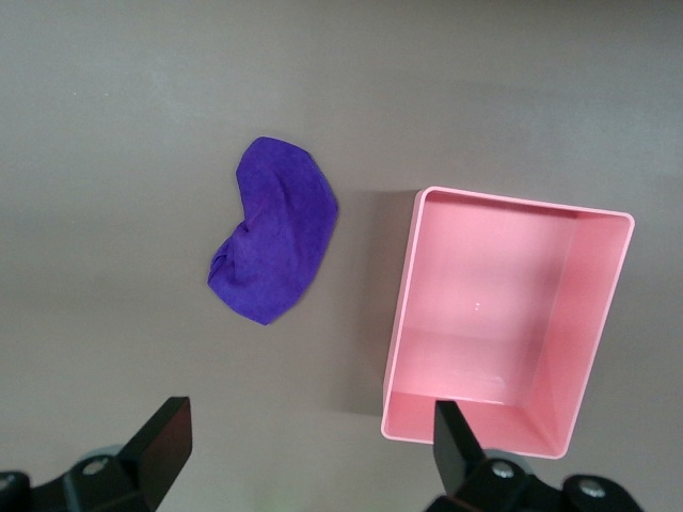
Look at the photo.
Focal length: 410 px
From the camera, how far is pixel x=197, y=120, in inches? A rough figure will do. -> 21 in
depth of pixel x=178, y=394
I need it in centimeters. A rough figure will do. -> 63 cm
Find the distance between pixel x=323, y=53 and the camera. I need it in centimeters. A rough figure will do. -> 51 cm
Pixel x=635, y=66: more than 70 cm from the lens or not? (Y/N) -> N
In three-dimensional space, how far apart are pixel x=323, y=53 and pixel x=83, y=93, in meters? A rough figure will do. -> 0.31 m
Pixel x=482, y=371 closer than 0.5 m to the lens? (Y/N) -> N
